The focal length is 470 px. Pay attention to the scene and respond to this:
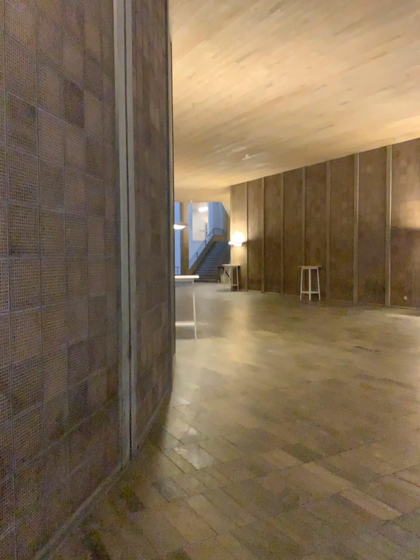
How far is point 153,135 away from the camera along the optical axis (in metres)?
4.60

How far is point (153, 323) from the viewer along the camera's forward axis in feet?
15.1

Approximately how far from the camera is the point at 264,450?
3662mm

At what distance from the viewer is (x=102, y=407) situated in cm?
313

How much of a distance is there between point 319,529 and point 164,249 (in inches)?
115

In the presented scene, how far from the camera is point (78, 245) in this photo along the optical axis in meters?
2.74

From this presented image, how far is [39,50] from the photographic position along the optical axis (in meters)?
2.35

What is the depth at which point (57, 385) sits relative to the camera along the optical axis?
8.24 feet

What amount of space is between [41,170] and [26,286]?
1.95 ft

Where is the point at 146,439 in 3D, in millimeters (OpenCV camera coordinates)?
(-519, 1376, 3877)

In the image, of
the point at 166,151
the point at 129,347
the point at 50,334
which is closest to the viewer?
the point at 50,334

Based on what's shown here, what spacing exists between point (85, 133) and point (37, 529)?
2192 mm

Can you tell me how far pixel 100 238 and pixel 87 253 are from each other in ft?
0.77

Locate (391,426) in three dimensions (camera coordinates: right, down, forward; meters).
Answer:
(1.60, 1.34, 4.09)

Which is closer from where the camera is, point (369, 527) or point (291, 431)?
point (369, 527)

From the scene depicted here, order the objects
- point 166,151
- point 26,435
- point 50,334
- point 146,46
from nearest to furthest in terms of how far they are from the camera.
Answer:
point 26,435
point 50,334
point 146,46
point 166,151

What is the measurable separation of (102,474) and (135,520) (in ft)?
1.50

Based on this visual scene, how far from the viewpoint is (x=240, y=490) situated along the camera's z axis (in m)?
3.08

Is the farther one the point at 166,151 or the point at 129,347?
the point at 166,151

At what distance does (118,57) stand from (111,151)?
26.4 inches

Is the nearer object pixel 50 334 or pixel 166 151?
pixel 50 334

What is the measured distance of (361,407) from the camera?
456cm

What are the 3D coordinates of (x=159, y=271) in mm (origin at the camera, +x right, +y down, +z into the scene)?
(-499, -26, 4715)
